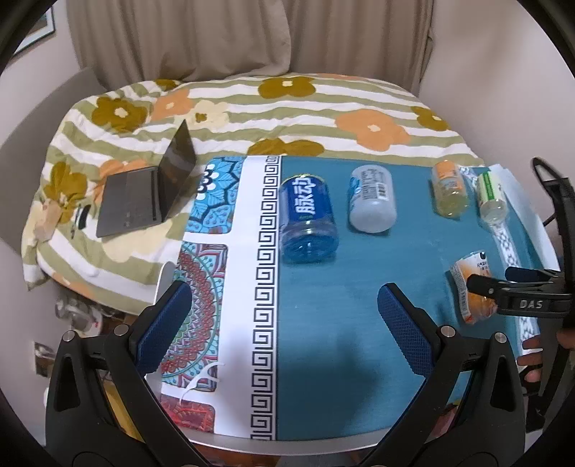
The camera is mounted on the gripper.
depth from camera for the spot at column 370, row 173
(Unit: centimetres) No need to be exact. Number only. 27
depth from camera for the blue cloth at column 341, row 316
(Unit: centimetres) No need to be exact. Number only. 22
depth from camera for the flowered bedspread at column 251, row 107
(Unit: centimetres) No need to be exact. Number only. 81
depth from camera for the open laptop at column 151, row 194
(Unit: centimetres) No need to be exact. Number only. 58
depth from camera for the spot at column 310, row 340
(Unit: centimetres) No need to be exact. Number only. 21
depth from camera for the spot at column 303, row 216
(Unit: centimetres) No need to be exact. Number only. 22
